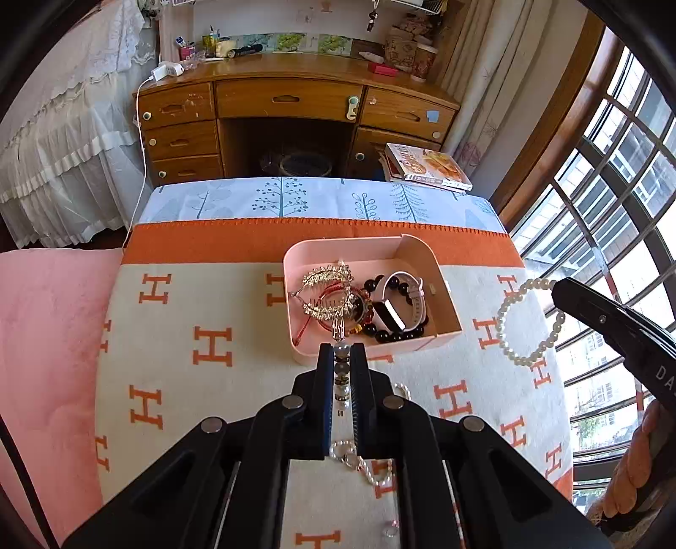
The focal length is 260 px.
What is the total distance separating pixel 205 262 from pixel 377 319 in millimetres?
226

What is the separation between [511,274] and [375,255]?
0.252 meters

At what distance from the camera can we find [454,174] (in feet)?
2.257

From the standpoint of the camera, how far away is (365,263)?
33.4 cm

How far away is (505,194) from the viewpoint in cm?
71.6

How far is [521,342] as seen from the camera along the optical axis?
31.0 cm

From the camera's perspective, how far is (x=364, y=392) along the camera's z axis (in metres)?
0.084

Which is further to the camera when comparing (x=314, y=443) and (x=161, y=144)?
(x=161, y=144)

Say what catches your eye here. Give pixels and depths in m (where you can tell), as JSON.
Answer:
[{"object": "pink box", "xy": [447, 297], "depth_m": 0.272}, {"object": "pearl bracelet", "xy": [526, 320]}, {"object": "silver clasp", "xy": [339, 328]}, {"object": "pink sheet", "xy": [46, 338]}]

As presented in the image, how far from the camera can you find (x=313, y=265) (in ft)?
1.052

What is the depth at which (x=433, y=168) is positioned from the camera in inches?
26.61

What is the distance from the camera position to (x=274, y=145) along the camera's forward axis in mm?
1126

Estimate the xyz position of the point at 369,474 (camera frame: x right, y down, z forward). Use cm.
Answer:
(3.3, 18.7, 20.8)

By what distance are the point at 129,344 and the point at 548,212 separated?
4.022 feet

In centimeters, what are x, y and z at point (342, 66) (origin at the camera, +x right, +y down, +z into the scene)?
(2.3, -81.9, 70.9)

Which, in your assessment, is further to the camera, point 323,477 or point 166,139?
point 166,139

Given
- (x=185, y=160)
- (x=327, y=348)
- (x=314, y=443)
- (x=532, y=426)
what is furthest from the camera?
(x=185, y=160)

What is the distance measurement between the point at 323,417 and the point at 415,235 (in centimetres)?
34.5
